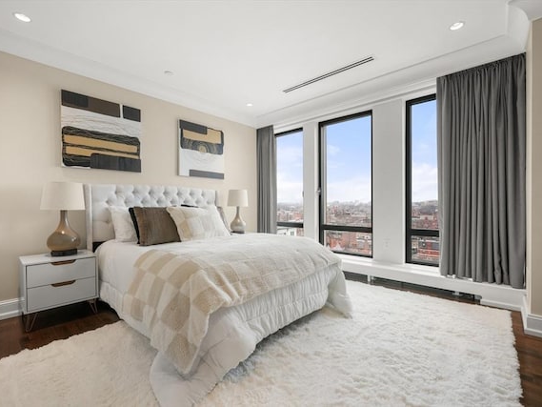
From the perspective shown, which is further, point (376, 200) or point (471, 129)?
point (376, 200)

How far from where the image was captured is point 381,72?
11.0ft

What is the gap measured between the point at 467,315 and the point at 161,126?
4.13m

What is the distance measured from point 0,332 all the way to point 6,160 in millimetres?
1535

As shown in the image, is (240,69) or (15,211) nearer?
(15,211)

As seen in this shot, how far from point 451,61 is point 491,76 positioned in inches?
17.2

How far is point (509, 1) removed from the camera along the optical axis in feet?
7.08

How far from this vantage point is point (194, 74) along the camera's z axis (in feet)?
11.1

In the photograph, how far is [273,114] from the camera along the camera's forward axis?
4.78 meters

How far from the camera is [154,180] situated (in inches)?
144

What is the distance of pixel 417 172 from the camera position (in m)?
3.65

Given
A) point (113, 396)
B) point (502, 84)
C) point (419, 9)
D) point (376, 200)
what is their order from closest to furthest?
point (113, 396) < point (419, 9) < point (502, 84) < point (376, 200)

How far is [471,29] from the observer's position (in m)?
2.51

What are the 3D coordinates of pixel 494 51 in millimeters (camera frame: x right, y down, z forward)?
(2296, -1554, 2770)

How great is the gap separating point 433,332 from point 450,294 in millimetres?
1225

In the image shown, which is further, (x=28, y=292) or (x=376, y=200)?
(x=376, y=200)

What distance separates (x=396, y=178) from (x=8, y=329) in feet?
14.5

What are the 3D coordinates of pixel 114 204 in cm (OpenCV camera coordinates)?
(-186, 1, 316)

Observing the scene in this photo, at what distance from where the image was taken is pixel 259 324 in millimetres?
1845

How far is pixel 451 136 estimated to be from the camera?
314 cm

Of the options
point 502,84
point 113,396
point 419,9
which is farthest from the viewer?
point 502,84

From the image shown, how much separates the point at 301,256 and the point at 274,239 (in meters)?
0.36

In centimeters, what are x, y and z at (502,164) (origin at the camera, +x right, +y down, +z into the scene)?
(240, -40, 280)
